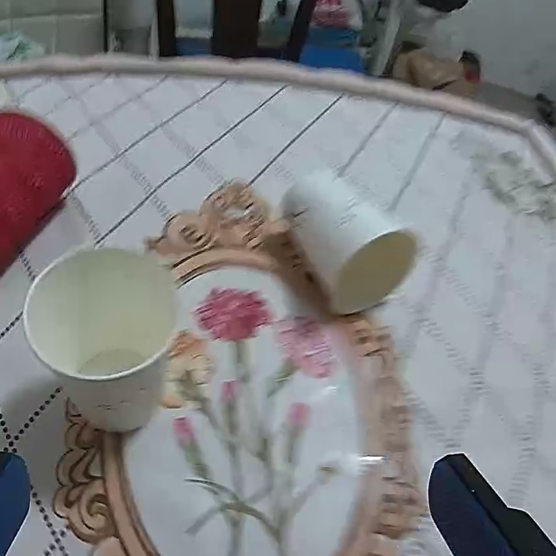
Suppose a haze effect is added that grows stronger toward the bottom of the picture; which of the white paper cup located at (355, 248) or the ornate floral medallion looks hazier?
1: the white paper cup 2: the ornate floral medallion
2: the ornate floral medallion
From the camera's perspective, is 'to the left of the ornate floral medallion' a wrong description of where the white paper cup is?
1: yes 2: no
1: yes
To carry the ornate floral medallion over to the white paper cup, should the arm head toward the left side of the frame?
1: yes 2: no
2: no
A caption banner slides in from one edge of the photo. From which edge, bottom or top, must it come to cover the ornate floral medallion before the white paper cup?
1: bottom 2: top
1: bottom
